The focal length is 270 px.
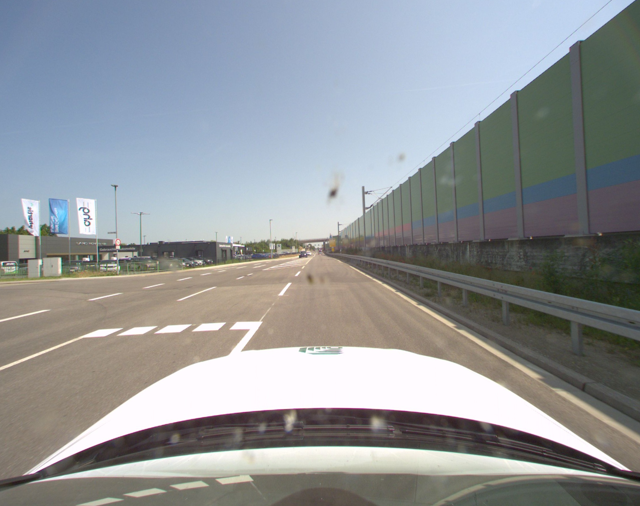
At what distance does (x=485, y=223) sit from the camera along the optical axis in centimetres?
1040

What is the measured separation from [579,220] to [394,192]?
15969 millimetres

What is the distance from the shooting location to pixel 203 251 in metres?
49.3

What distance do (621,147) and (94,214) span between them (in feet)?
122

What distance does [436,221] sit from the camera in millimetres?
14501

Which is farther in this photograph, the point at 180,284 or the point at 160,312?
the point at 180,284

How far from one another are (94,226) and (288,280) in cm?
2689

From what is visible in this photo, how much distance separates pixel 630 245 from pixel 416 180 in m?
12.7

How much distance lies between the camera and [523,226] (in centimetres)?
846

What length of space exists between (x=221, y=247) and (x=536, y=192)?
167 feet

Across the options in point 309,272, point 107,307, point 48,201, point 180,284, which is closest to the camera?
point 107,307

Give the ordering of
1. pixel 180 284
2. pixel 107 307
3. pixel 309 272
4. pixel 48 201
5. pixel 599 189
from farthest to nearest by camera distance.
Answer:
pixel 48 201 > pixel 309 272 > pixel 180 284 > pixel 107 307 > pixel 599 189

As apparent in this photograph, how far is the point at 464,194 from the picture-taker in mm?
11728

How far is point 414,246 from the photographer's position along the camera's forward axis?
17312 millimetres

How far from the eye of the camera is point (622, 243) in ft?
17.0

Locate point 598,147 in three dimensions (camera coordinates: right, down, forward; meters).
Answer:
(6.37, -2.39, 6.14)

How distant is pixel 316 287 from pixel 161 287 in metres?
8.02

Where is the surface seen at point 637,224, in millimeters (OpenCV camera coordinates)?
(6425, -571, 5482)

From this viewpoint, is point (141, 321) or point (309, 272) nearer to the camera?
point (141, 321)

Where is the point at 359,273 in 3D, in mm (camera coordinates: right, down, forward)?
(2270, 1154, 15526)

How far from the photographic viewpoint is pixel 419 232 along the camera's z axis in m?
17.1

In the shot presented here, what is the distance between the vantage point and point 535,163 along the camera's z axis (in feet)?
25.8

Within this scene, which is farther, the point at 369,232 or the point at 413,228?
the point at 369,232
